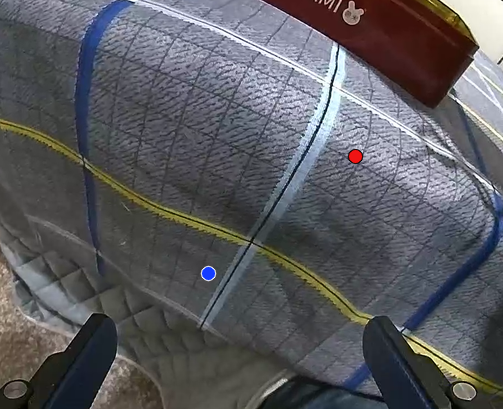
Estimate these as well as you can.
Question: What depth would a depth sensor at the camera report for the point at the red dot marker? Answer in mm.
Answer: Roughly 136 millimeters from the viewpoint.

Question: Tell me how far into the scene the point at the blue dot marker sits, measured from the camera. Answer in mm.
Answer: Looks like 212 millimeters.

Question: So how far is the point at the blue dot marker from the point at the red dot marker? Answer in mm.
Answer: Looks like 120 millimeters.

